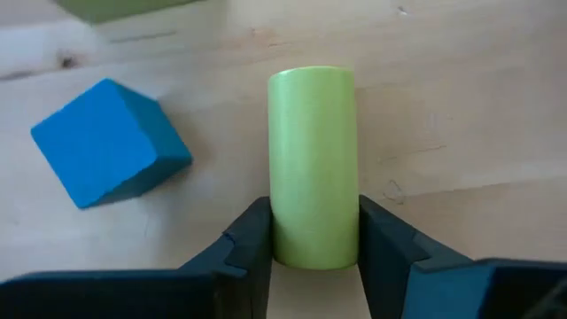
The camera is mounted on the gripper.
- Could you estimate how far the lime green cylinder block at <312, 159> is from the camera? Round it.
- Approximately 0.08 m.
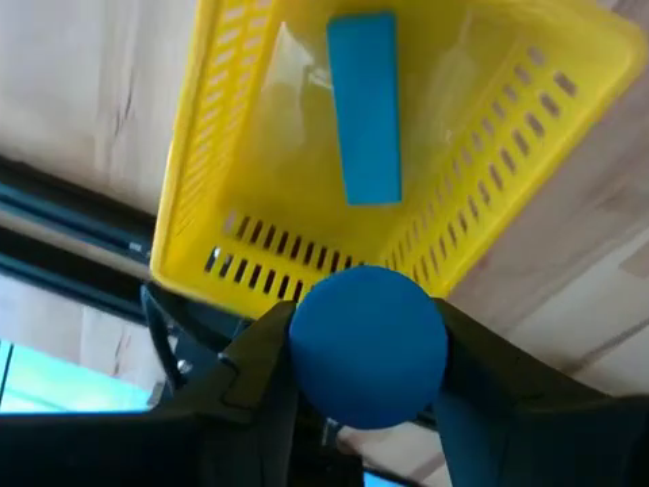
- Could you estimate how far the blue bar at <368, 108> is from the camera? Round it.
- Approximately 0.17 m.
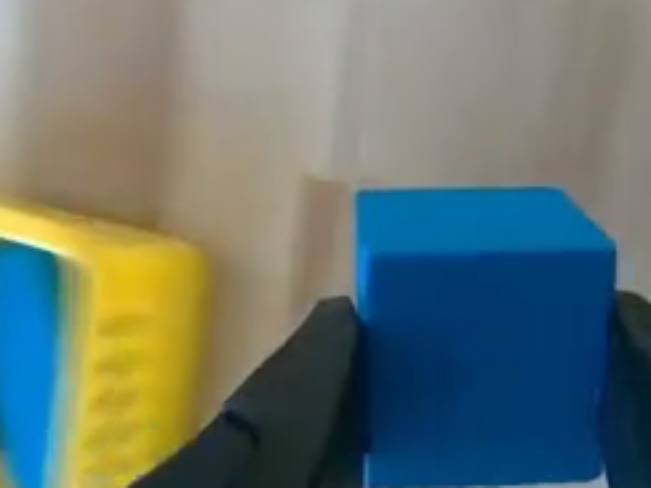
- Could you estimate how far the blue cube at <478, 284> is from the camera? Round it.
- Approximately 0.09 m.
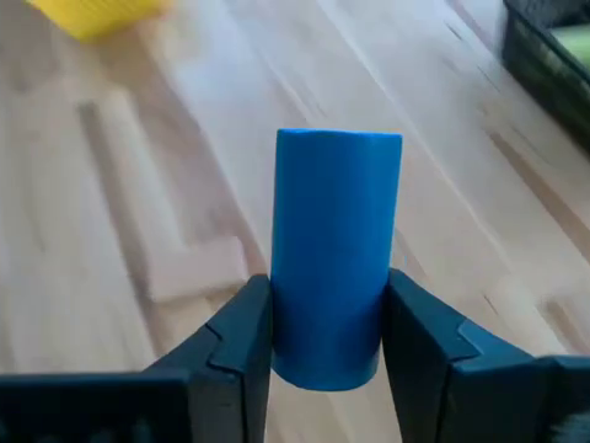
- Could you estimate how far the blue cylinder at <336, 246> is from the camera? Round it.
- Approximately 0.09 m.
